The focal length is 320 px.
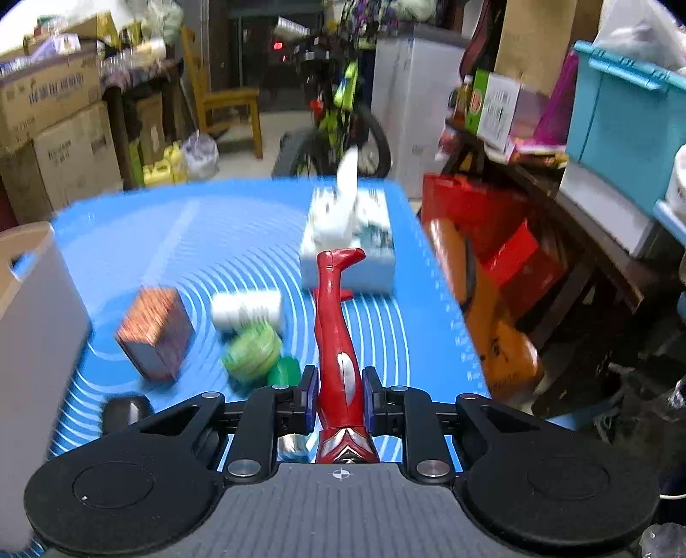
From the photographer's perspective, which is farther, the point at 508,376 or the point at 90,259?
the point at 508,376

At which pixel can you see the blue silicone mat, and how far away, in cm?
[215, 232], 39.7 cm

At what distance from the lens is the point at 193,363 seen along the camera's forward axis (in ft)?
0.83

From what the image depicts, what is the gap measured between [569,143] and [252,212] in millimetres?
660

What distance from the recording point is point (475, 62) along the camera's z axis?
0.82 meters

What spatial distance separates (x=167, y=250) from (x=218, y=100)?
1.65 metres

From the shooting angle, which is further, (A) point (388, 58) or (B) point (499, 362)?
(A) point (388, 58)

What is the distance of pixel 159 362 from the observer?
0.722 feet

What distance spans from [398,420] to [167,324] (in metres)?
0.21

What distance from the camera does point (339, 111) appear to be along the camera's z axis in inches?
33.12

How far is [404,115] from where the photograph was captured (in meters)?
1.17

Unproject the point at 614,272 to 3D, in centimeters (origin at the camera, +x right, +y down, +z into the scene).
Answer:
(47.2, -5.1, 40.4)

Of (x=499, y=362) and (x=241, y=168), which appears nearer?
(x=499, y=362)

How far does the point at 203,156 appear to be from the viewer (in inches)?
59.61

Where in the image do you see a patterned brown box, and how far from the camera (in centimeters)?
(154, 333), 21.0 centimeters

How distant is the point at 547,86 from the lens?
555mm

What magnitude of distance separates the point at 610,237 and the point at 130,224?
863 mm

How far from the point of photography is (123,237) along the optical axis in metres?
0.39

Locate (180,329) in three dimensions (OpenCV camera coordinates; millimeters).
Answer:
(-139, 24, 250)
